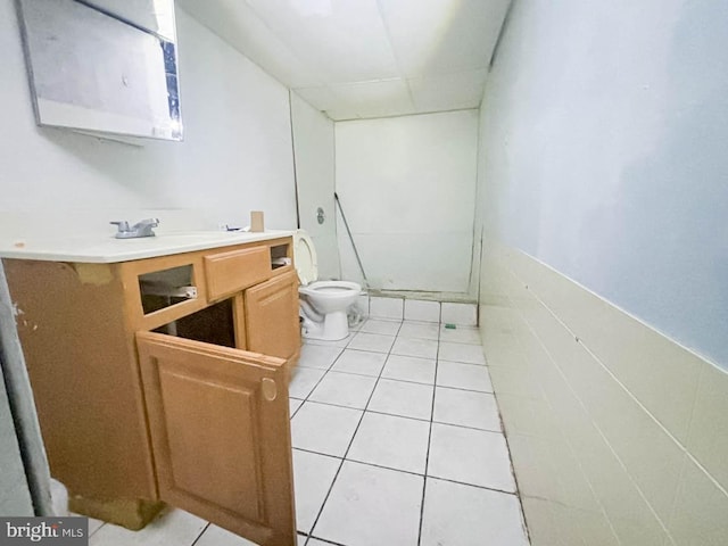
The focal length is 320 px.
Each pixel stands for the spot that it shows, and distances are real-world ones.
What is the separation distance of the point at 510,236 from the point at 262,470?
47.8 inches

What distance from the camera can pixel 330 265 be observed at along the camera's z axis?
3051 mm

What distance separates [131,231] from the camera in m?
1.12

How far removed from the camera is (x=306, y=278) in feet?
6.93

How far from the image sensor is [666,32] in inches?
16.1

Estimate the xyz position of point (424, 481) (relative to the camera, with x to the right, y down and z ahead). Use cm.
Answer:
(21, 72, 109)

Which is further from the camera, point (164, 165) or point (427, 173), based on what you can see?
point (427, 173)

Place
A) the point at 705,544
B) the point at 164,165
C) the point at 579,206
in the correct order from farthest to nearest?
the point at 164,165 → the point at 579,206 → the point at 705,544

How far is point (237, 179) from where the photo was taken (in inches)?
72.4

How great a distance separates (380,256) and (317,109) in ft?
4.71

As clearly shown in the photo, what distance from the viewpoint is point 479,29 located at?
1597mm

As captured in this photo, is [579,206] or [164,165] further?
[164,165]

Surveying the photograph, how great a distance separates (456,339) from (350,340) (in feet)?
2.54

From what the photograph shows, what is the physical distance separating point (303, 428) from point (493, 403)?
0.90 metres

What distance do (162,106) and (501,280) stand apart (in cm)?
163

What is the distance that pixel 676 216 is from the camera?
38 cm

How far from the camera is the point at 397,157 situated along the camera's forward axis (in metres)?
2.97

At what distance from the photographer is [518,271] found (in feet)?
3.73

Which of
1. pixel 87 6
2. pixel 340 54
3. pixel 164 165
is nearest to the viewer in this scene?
pixel 87 6

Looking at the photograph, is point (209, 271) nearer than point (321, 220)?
Yes

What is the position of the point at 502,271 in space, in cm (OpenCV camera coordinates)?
(64, -1, 147)

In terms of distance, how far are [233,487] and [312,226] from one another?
2151 millimetres

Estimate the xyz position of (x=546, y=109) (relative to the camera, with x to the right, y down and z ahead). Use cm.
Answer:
(52, -46, 89)
